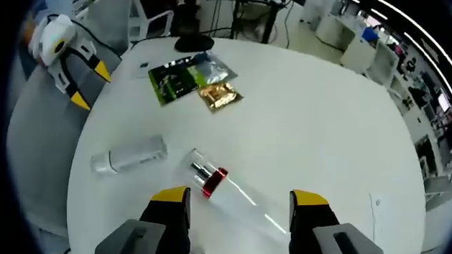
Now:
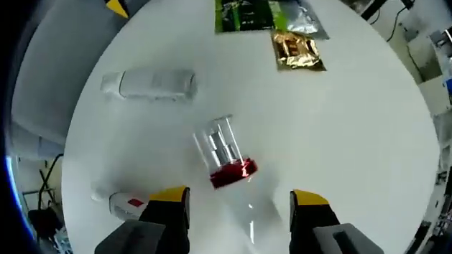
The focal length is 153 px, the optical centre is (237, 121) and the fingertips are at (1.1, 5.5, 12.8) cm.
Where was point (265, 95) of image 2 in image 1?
[211, 132]
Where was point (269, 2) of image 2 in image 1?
[188, 69]
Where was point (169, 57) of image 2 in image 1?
[137, 132]
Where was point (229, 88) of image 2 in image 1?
[187, 138]
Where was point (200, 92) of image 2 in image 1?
[169, 148]
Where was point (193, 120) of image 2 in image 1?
[173, 167]
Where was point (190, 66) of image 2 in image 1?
[154, 133]
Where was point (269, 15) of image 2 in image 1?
[192, 79]
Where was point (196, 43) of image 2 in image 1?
[151, 117]
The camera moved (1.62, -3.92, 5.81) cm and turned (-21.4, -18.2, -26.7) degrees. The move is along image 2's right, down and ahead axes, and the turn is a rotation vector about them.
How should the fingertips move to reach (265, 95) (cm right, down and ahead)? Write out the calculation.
Match in image 1: (211, 132)
Lens distortion: small
With the camera's turn undone = (211, 132) rotated by (21.4, 18.2, 26.7) degrees = (270, 73)
Shift in y = 73 - 95 = -22 px
Pixels from centre = 73 - 121 = -48 px
Depth = (focal length * move down - pixels from centre * move ahead) / shift = (153 * (-3.92) - (-48) * 5.81) / (-22) = (-599.76 - (-278.88)) / (-22) = -320.88 / (-22) = 14.6 cm
Right of the camera = (x - centre x) * depth / focal length = (265 - 237) * 14.6 / 153 = 2.7 cm
Down from the camera = (y - centre y) * depth / focal length = (95 - 121) * 14.6 / 153 = -2.5 cm
Offset = (right, down, depth) - fingertips = (2.7, -2.5, 14.6) - (1.1, 5.5, 12.8) = (1.6, -8.0, 1.8) cm
Would closing now pinch that exact spot? no
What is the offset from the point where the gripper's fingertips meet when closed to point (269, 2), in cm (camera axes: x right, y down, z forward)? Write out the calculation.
Match in image 1: (188, 69)
Lens distortion: too large to triangulate
Depth by eye ≈ 17.1 cm
Right of the camera ≈ 4.6 cm
Down from the camera ≈ -17.7 cm
Offset = (right, down, depth) - fingertips = (4.6, -17.7, 17.1) - (1.1, 5.5, 12.8) = (3.5, -23.2, 4.3) cm
Would closing now pinch that exact spot? no
